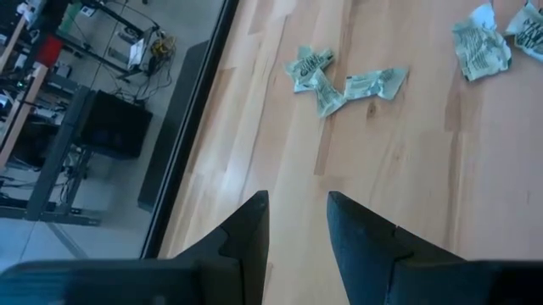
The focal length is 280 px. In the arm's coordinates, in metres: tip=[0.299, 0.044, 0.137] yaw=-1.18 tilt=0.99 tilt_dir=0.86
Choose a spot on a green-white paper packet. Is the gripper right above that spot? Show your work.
Green-white paper packet: at (481, 49)
Spot straight below the gripper: (390, 249)
Offset right in the picture ≈ 0.100 m
Offset up in the picture ≈ 0.134 m
Picture right, in the arm's axes = (cos(yaw), sin(yaw)) = (cos(-1.18), sin(-1.18)) = (0.381, -0.925)
Picture up, in the arm's axes = (-sin(yaw), cos(yaw)) = (0.925, 0.381)
Move = offset right × picture right + offset up × picture up = 0.100 × (0.381, -0.925) + 0.134 × (0.925, 0.381) = (0.162, -0.041) m
Target = tip + move = (0.299, 0.044) + (0.162, -0.041) = (0.461, 0.003) m
Distance to move = √(0.162² + (-0.041)²) = 0.167 m
Lined up (within 0.02 m)? 0.167 ≥ 0.02, so no
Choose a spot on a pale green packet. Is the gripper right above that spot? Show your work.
Pale green packet: at (377, 83)
Spot straight below the gripper: (390, 249)
Offset right in the picture ≈ 0.022 m (measured in the arm's xy plane; from this camera angle, the point appears left of the landing spot)
Offset up in the picture ≈ 0.141 m
Picture right, in the arm's axes = (cos(yaw), sin(yaw)) = (cos(-1.18), sin(-1.18)) = (0.381, -0.925)
Picture up, in the arm's axes = (-sin(yaw), cos(yaw)) = (0.925, 0.381)
Move = offset right × picture right + offset up × picture up = 0.022 × (0.381, -0.925) + 0.141 × (0.925, 0.381) = (0.139, 0.033) m
Target = tip + move = (0.299, 0.044) + (0.139, 0.033) = (0.438, 0.077) m
Distance to move = √(0.139² + 0.033²) = 0.143 m
Lined up (within 0.02 m)? 0.143 ≥ 0.02, so no
